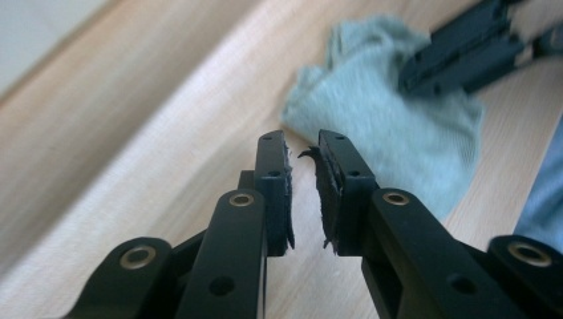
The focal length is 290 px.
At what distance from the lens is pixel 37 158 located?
4.16 inches

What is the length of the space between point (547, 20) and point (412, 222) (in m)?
0.21

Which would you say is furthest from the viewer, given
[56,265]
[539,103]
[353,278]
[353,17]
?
[539,103]

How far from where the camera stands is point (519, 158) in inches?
6.31

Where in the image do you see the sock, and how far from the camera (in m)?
[391,133], 0.107 m

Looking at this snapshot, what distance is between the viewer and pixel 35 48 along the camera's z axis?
10.1cm

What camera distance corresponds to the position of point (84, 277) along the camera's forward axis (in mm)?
103

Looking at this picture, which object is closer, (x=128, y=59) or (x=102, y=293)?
(x=102, y=293)

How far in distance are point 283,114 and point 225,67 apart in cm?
3.4

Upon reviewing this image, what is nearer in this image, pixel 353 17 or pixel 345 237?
pixel 345 237

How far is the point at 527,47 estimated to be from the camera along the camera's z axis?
9.6 centimetres

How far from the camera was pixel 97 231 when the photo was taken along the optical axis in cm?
10.7

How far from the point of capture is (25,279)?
9.9cm

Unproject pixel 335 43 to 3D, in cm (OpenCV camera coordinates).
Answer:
(2.5, -5.5, 13.7)

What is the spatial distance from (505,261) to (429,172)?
0.183ft

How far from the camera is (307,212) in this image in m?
0.13

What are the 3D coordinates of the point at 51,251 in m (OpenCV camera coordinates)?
(-0.082, 0.033, 0.102)

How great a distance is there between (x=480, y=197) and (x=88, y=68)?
0.633 ft
